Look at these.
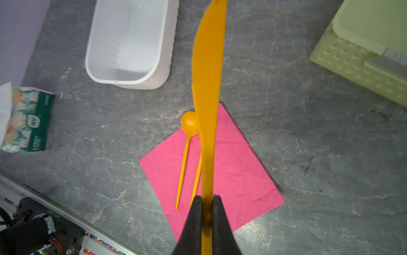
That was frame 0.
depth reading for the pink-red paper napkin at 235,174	258 mm
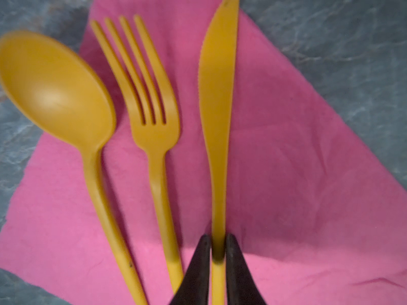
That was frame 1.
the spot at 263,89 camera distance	67 mm
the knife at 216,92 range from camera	67 mm
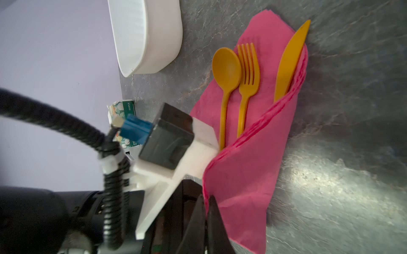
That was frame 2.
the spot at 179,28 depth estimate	212 mm
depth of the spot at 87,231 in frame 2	115 mm
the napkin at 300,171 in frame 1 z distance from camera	76 mm
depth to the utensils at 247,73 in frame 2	146 mm
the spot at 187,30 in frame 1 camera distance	64 mm
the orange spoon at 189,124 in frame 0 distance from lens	273 mm
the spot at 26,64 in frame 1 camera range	68 mm
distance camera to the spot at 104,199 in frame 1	95 mm
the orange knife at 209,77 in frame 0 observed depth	67 mm
